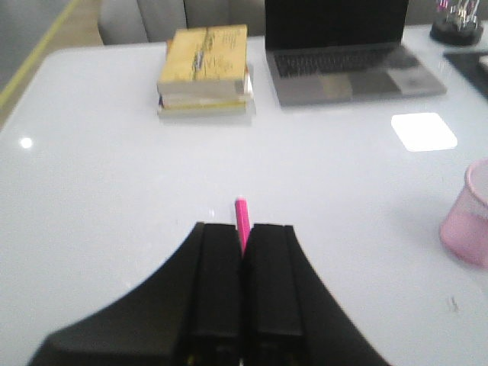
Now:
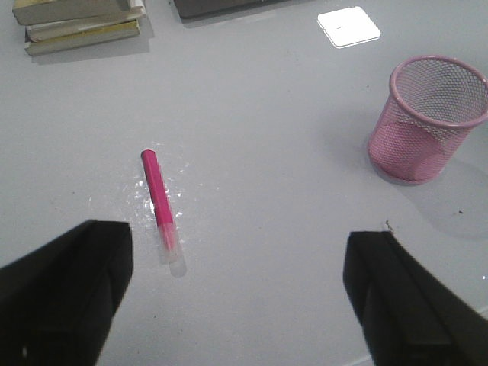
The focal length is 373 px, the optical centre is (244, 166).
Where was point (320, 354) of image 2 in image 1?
out of view
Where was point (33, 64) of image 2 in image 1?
[160, 123]
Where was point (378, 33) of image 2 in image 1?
[453, 138]
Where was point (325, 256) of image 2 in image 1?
[390, 319]
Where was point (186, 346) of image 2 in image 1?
out of view
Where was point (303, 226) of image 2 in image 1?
[370, 288]
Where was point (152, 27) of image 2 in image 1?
[255, 108]
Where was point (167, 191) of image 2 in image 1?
hidden
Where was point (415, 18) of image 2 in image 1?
out of view
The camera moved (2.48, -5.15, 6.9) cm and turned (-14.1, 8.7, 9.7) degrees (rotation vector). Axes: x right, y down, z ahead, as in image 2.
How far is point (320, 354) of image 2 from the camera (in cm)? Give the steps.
In image 1: out of view, so can't triangulate
Depth ≈ 30.8 cm
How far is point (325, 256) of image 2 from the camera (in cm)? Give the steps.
In image 1: (390, 319)
Lens distortion: small
Corrected for the turn = (390, 319) rotated by (14.1, -8.7, -9.7) degrees = (335, 196)
Disparity in y = 196 − 256 = -60 px
Pixels from centre = 196 − 166 = 30 px
Depth = (focal length × move down − pixels from centre × move ahead) ÷ disparity = (373 × (-5.15) − 30 × 6.9) ÷ (-60) = (-1920.95 − 207) ÷ (-60) = -2127.95 ÷ (-60) = 35.5 cm
